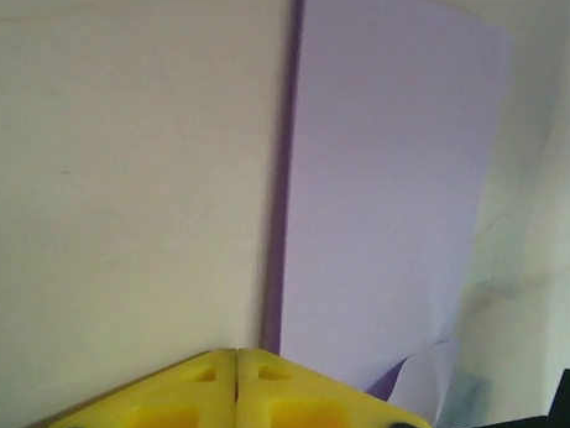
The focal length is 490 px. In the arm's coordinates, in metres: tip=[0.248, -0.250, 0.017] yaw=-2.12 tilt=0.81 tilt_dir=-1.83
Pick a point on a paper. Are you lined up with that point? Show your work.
Paper: pixel (399, 83)
Where the gripper would land if lowered vertically: (228, 369)
Gap right in the picture: about 0.056 m
Gap up in the picture: about 0.053 m
Picture right, in the arm's axes = (cos(yaw), sin(yaw)) = (cos(-2.12), sin(-2.12)) = (-0.522, -0.853)
Picture up, in the arm's axes = (-sin(yaw), cos(yaw)) = (0.853, -0.522)
Move = gap right * picture right + gap up * picture up = 0.056 * (-0.522, -0.853) + 0.053 * (0.853, -0.522) = (0.016, -0.075) m
Goal = tip + move = (0.248, -0.250) + (0.016, -0.075) = (0.264, -0.325) m
Distance to move = sqrt(0.016^2 + (-0.075)^2) = 0.077 m
Lined up (within 0.02 m)? 0.077 >= 0.02, so no
